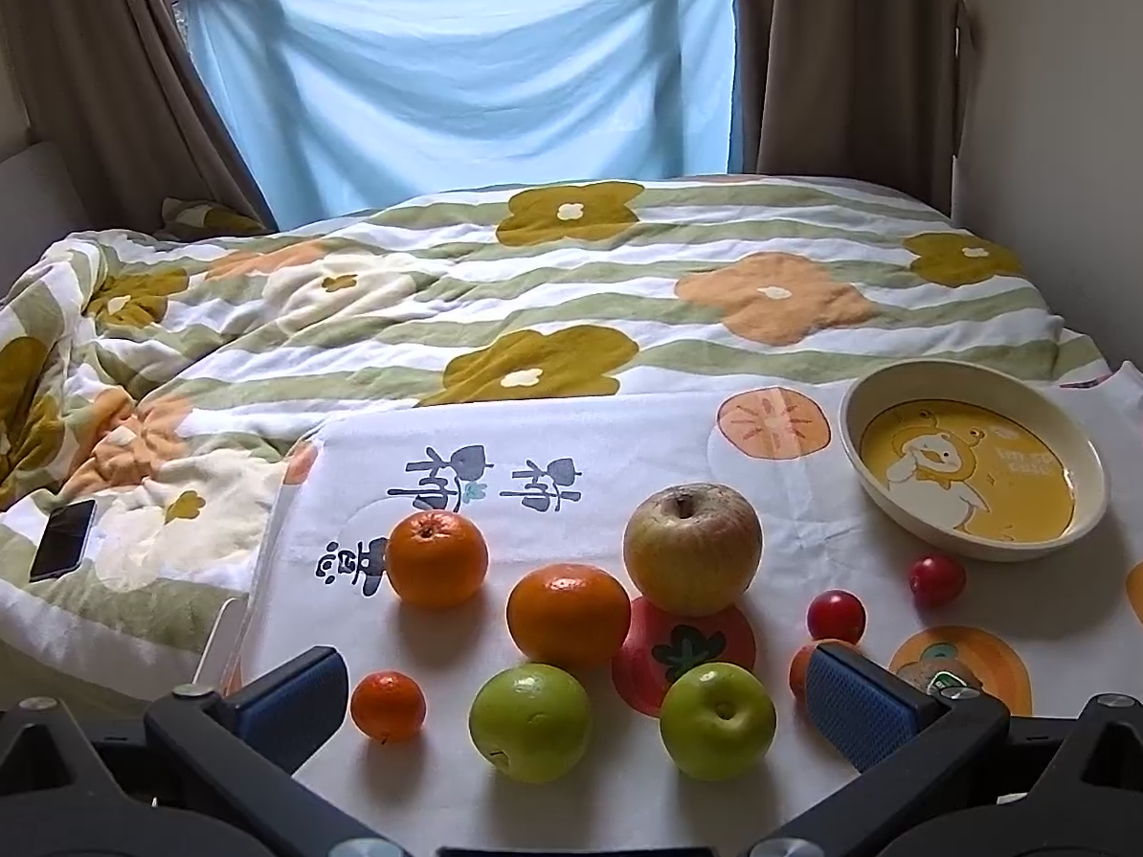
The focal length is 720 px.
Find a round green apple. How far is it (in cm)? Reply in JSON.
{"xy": [527, 722], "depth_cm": 29.9}
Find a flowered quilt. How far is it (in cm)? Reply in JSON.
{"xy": [160, 381], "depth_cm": 100.2}
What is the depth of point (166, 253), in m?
1.287
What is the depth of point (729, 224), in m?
1.182
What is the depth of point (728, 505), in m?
0.360
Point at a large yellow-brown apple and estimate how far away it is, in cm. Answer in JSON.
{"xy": [692, 545], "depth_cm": 35.0}
